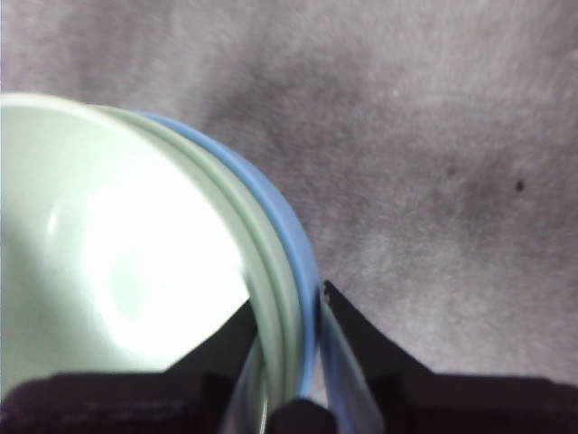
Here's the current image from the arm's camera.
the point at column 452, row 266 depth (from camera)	15.9 centimeters
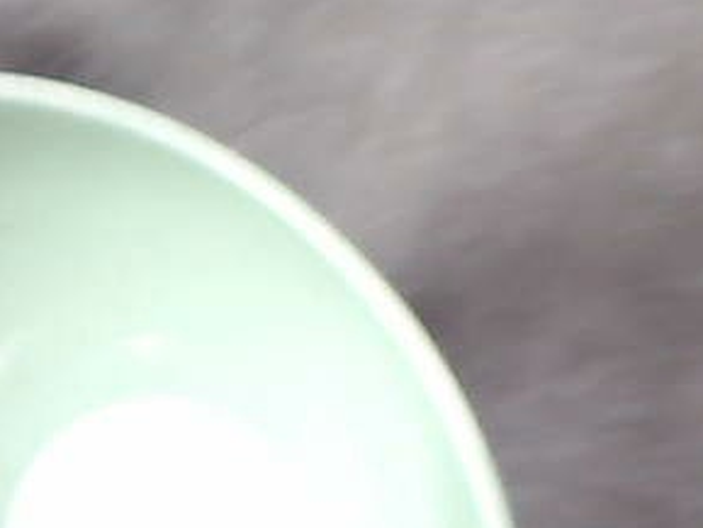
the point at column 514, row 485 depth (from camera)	25.6 centimeters
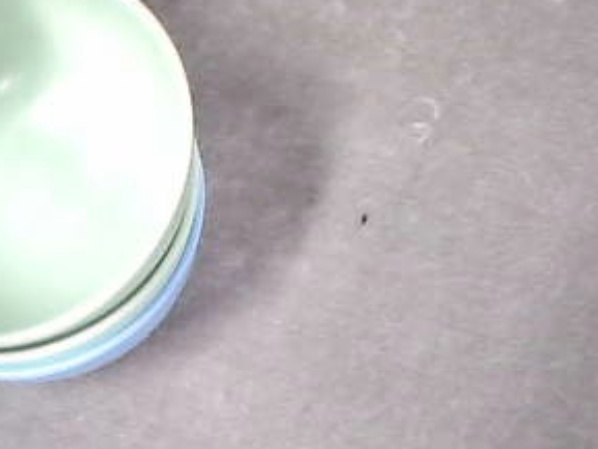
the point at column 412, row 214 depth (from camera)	38.9 centimeters
